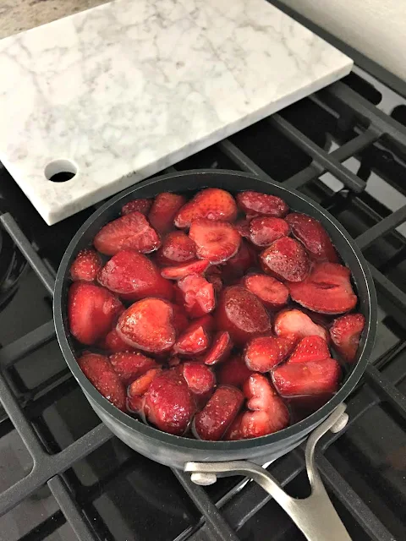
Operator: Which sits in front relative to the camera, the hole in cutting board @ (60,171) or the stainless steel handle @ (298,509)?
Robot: stainless steel handle
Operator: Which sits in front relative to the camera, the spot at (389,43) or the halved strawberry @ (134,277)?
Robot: halved strawberry @ (134,277)
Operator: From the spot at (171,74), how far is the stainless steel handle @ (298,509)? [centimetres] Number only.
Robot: 36.2
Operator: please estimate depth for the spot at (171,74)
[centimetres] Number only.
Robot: 64.9
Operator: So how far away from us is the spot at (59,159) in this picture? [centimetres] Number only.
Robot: 59.0
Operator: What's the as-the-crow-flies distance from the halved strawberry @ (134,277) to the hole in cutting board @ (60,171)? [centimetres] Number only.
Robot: 14.1
